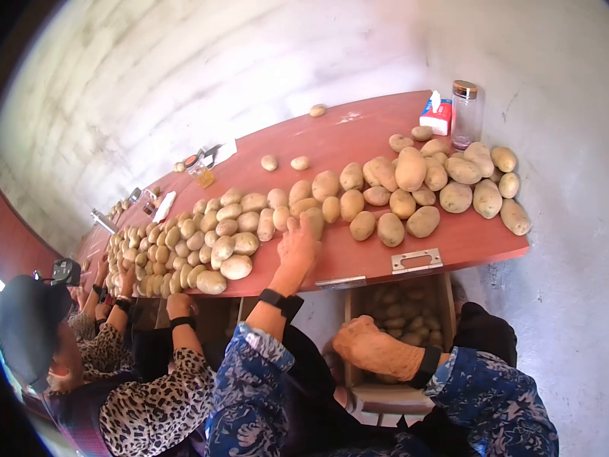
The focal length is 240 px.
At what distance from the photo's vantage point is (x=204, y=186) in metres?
0.853

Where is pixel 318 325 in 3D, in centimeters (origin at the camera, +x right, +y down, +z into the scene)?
(4.5, 36.2, 83.0)

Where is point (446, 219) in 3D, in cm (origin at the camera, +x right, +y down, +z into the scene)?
(29.8, -2.1, 42.9)

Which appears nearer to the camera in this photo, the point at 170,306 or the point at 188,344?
the point at 188,344

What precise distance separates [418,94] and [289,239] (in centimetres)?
79.3

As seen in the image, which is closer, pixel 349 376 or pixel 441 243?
pixel 441 243

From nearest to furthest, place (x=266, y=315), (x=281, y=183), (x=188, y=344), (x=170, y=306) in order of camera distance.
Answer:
(x=266, y=315) → (x=188, y=344) → (x=170, y=306) → (x=281, y=183)

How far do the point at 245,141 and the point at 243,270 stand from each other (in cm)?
68.2

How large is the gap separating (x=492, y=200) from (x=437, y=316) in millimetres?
408

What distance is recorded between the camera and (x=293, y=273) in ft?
1.230

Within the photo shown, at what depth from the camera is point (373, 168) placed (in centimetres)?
49.3

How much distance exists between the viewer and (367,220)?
461 mm

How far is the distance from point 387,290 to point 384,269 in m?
0.436

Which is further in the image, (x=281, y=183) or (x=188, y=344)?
(x=281, y=183)

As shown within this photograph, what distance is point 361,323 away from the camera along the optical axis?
0.330m

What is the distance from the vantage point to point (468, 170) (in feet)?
1.193

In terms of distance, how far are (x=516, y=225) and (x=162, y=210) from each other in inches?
47.41

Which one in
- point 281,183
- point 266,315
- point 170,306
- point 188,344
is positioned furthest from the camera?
point 281,183

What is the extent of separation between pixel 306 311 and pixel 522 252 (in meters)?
0.734

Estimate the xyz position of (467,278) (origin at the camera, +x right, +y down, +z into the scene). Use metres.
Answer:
(0.587, 0.184, 0.689)

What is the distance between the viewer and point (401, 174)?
0.439 m

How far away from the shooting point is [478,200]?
1.262 ft

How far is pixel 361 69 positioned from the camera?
2.410 feet
